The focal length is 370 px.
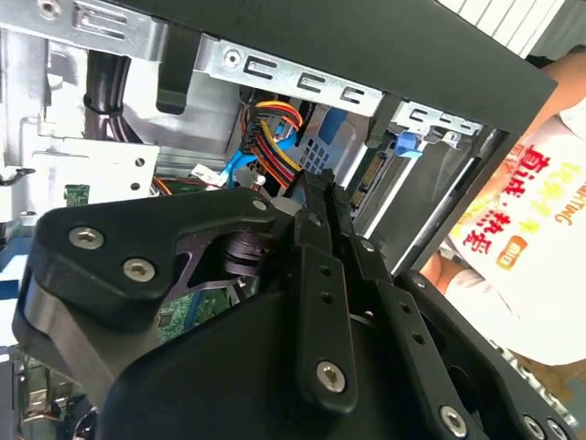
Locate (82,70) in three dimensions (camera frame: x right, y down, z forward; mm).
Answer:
(-133, -95, 230)

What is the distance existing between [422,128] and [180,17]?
13.0 centimetres

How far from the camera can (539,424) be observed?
3.06 inches

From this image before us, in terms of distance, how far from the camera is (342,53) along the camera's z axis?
128mm

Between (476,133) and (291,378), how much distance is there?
0.206 meters

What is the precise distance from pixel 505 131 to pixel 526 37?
1.120 ft

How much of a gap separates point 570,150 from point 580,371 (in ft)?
7.679

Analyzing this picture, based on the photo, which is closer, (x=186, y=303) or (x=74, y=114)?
(x=74, y=114)

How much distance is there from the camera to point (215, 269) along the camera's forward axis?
10.7 cm

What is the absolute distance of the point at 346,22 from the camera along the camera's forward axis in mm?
122

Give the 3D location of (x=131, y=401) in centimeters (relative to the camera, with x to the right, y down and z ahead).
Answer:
(-2.3, 2.7, 5.2)

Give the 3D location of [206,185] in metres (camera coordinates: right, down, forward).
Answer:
(-0.066, -0.026, 0.285)

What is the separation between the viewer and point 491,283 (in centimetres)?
75.9

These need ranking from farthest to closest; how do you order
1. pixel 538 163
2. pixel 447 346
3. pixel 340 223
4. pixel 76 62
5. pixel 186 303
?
pixel 538 163
pixel 186 303
pixel 76 62
pixel 340 223
pixel 447 346

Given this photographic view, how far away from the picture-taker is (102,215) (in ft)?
0.252

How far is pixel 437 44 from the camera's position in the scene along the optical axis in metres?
0.148

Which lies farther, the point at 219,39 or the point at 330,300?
the point at 219,39

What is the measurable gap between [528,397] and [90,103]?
0.161m

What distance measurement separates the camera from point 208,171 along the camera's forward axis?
26.8 cm

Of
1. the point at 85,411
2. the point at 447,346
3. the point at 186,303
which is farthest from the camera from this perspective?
the point at 186,303

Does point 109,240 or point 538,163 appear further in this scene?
point 538,163

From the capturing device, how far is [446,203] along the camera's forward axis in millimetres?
251

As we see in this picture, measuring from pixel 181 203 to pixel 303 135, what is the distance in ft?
0.538
